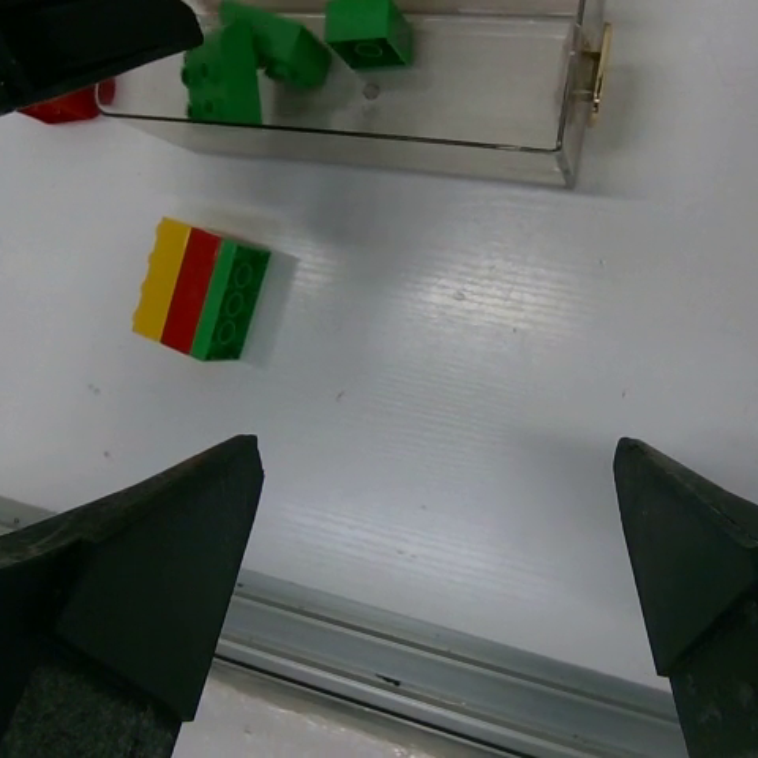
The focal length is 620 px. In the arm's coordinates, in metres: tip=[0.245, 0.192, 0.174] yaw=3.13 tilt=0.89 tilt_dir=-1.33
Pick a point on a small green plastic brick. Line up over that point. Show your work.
Small green plastic brick: at (370, 32)
Going straight down, the gripper lands at: (546, 408)
Gap right in the picture ≈ -0.075 m
Gap up in the picture ≈ 0.172 m
Picture right, in the arm's axes = (cos(yaw), sin(yaw)) = (cos(3.13), sin(3.13)) = (-1.000, 0.012)
Picture up, in the arm's axes = (-sin(yaw), cos(yaw)) = (-0.012, -1.000)
Move = gap right × picture right + gap up × picture up = -0.075 × (-1.000, 0.012) + 0.172 × (-0.012, -1.000) = (0.073, -0.173) m
Target = tip + move = (0.245, 0.192) + (0.073, -0.173) = (0.318, 0.019) m
Distance to move = √(0.073² + (-0.173)²) = 0.188 m
Lined up already (within 0.02 m)? 0.188 ≥ 0.02, so no
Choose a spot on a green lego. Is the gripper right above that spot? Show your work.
Green lego: at (292, 56)
Going straight down, the gripper lands at: (546, 408)
Gap right in the picture ≈ -0.116 m
Gap up in the picture ≈ 0.168 m
Picture right, in the arm's axes = (cos(yaw), sin(yaw)) = (cos(3.13), sin(3.13)) = (-1.000, 0.012)
Picture up, in the arm's axes = (-sin(yaw), cos(yaw)) = (-0.012, -1.000)
Move = gap right × picture right + gap up × picture up = -0.116 × (-1.000, 0.012) + 0.168 × (-0.012, -1.000) = (0.114, -0.169) m
Target = tip + move = (0.245, 0.192) + (0.114, -0.169) = (0.359, 0.023) m
Distance to move = √(0.114² + (-0.169)²) = 0.204 m
Lined up (within 0.02 m)? 0.204 ≥ 0.02, so no
